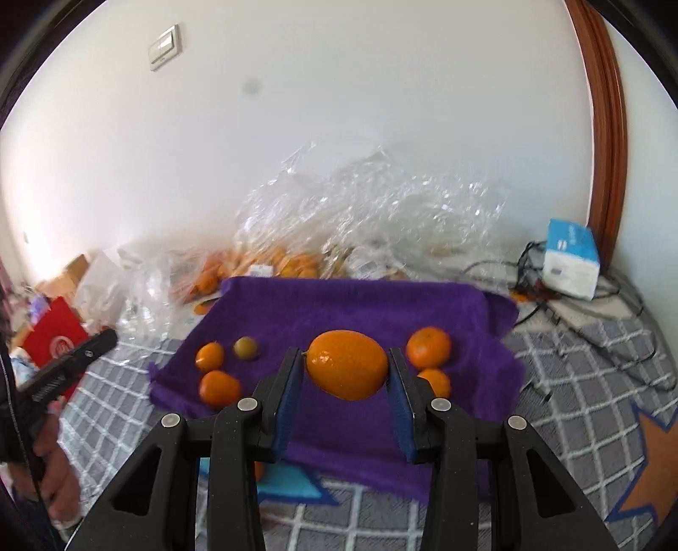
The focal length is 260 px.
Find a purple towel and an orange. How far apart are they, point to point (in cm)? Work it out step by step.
Purple towel: pixel (347, 441), depth ≈ 19.0 cm
Orange: pixel (347, 364), depth ≈ 10.0 cm
Offset in the image plane ≈ 9.6 cm
Depth offset = 19.0 - 10.0 = 9.0 cm
Distance = √(offset in the image plane² + depth offset²) = √(9.6² + 9.0²) = 13.2 cm
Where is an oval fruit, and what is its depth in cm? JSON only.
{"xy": [210, 356], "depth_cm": 26.2}
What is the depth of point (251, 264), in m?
0.412
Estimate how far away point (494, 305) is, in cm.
25.7
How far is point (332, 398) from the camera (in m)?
0.228
